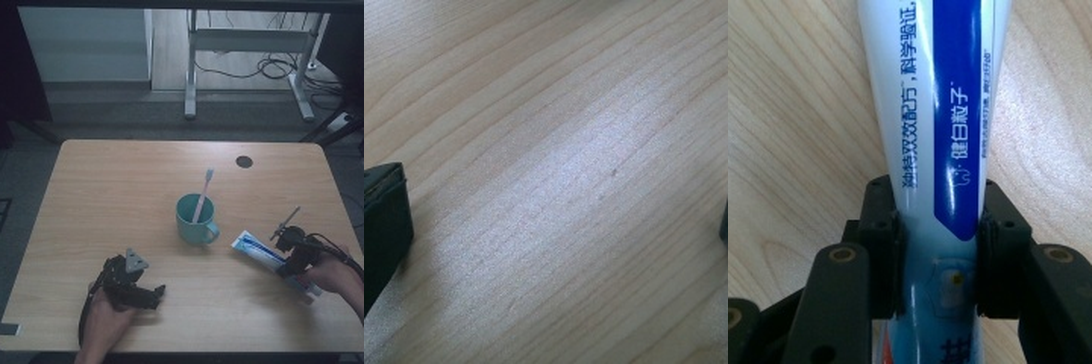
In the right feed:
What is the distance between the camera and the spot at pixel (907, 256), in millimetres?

79 mm

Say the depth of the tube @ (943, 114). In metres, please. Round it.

0.07 m

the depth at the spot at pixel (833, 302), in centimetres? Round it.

6 cm

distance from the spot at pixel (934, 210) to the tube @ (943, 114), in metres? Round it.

0.02 m

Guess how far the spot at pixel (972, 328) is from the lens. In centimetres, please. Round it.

8 cm

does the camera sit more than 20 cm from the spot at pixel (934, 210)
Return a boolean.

False

